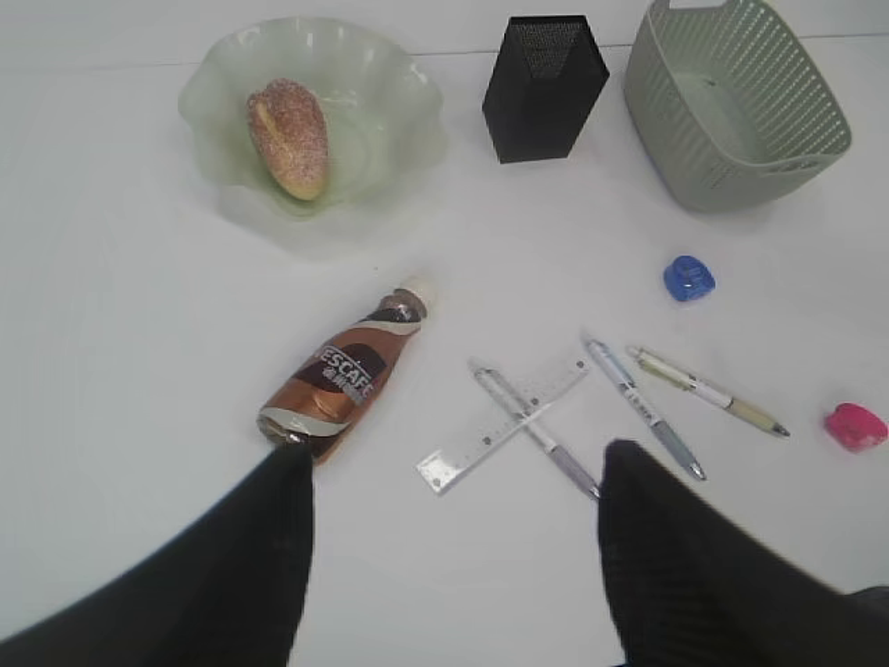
How far are the pincers' tips from the bottle at (328, 395) in cm? Leave out the unit. 35.3
